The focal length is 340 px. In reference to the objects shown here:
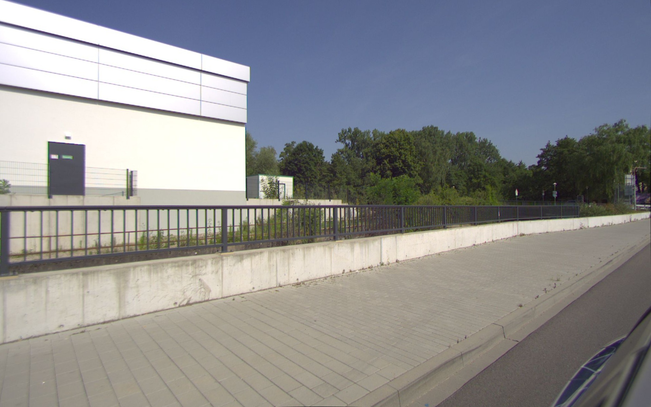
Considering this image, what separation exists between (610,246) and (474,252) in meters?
5.04

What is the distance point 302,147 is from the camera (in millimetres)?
65890

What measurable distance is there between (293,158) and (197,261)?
178 ft

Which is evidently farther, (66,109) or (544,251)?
(66,109)

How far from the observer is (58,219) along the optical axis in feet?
39.6

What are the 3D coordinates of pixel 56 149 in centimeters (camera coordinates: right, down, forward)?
(-1043, -192, 1323)

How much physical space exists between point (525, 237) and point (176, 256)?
13212mm

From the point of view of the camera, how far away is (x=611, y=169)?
194 feet

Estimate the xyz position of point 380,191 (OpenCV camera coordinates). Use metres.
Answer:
(4.17, -0.52, 23.43)

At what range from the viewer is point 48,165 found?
1313cm

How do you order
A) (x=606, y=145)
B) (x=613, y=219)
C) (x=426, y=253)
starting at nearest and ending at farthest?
(x=426, y=253) < (x=613, y=219) < (x=606, y=145)

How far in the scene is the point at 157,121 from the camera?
15.5 meters

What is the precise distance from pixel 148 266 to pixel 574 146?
270ft

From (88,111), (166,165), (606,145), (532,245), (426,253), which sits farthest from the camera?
(606,145)

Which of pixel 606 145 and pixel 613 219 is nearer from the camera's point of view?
pixel 613 219

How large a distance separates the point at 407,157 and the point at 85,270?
2710 inches

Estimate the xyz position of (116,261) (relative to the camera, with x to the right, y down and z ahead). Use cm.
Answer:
(-638, 186, 1049)

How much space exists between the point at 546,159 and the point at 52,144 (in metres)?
89.1

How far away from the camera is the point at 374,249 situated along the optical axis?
737cm

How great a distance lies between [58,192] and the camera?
1328 cm

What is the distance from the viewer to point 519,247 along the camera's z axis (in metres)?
10.4

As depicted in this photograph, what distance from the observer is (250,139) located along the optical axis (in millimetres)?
60245

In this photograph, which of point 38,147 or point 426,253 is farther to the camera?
point 38,147
